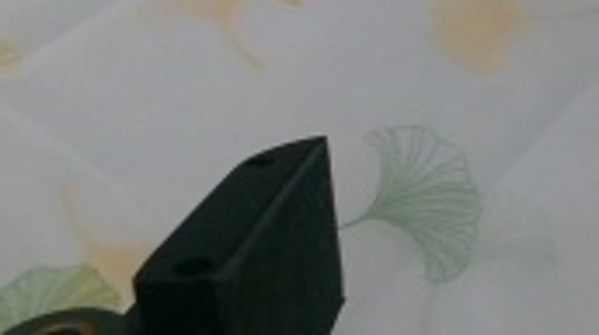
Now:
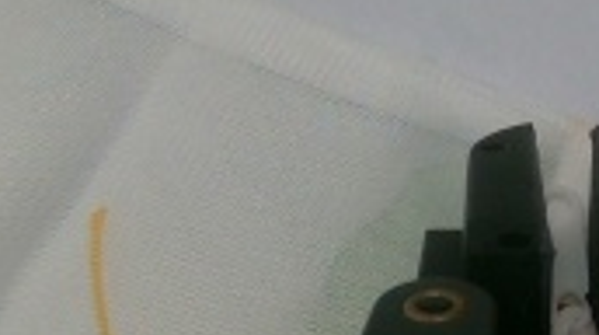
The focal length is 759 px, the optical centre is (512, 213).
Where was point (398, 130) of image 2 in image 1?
out of view
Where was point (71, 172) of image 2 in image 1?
out of view
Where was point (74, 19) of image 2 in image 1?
out of view
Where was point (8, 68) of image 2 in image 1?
out of view
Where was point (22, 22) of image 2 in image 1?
out of view
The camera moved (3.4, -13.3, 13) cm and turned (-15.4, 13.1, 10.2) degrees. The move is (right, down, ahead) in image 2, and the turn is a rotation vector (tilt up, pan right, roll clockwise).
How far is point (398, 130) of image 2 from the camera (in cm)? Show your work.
In image 1: out of view, so can't triangulate
Depth: about 11.7 cm
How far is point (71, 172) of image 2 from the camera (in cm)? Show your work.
In image 1: out of view, so can't triangulate
Depth: about 10.9 cm
